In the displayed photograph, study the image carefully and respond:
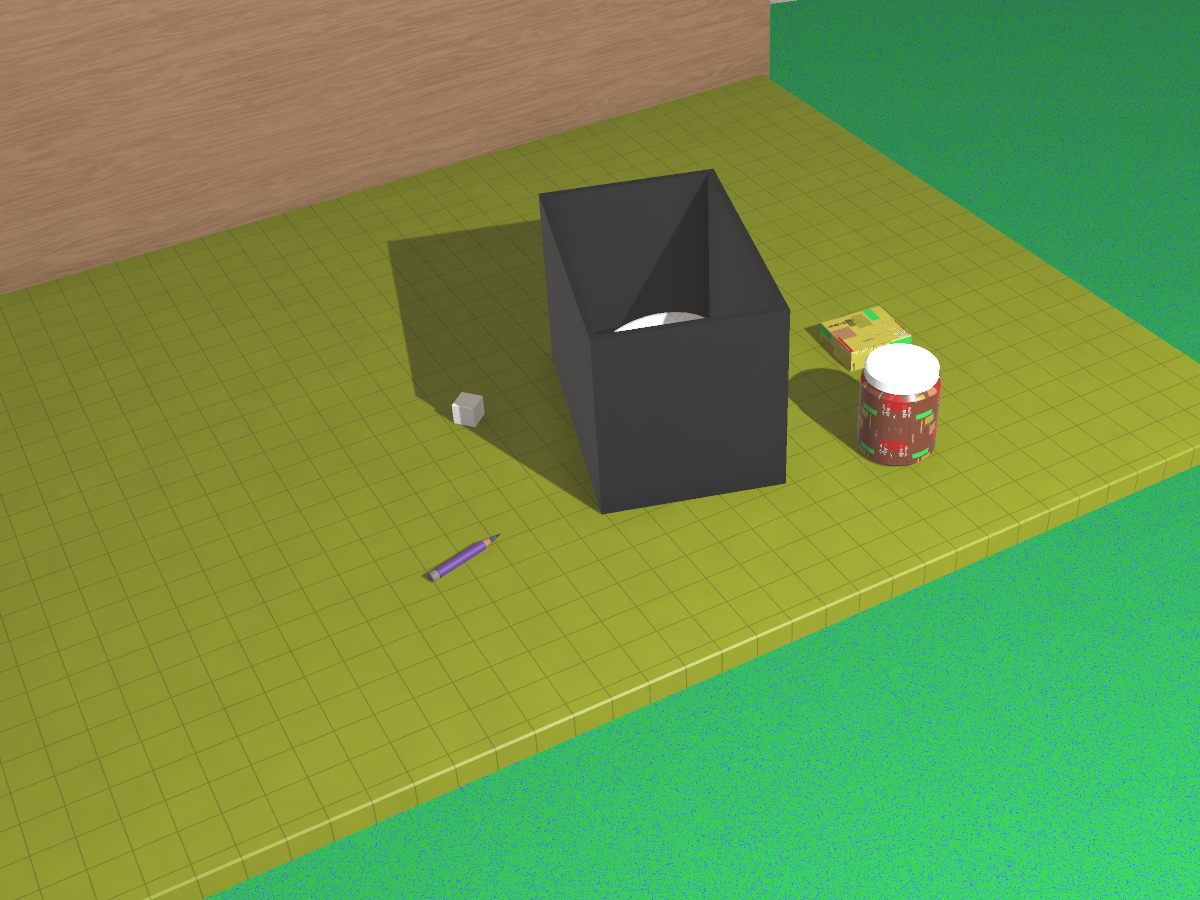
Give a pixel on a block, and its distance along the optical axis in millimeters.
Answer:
(468, 409), 1790 millimeters

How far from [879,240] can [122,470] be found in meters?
0.989

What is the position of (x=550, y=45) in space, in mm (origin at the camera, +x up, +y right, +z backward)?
(576, -71, -2275)

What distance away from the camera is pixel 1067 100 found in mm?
4052

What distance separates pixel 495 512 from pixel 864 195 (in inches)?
31.16

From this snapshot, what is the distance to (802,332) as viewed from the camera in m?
1.919

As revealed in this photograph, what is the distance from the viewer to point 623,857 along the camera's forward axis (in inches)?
89.63

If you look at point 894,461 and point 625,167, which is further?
point 625,167

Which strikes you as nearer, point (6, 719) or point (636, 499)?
point (6, 719)

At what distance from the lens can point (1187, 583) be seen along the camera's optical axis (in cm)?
265.6

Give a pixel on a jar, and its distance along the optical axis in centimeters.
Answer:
(898,404), 165.3 centimeters

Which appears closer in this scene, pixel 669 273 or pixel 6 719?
pixel 6 719

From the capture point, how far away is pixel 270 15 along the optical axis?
80.86 inches

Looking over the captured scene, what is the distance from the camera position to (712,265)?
6.046ft

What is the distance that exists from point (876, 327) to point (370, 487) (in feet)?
2.028

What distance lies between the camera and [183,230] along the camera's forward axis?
215.7 cm

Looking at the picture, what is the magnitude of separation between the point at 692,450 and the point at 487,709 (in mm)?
358

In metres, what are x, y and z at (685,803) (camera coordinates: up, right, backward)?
(-0.520, 0.126, -2.347)

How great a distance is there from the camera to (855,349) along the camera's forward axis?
1.838 m
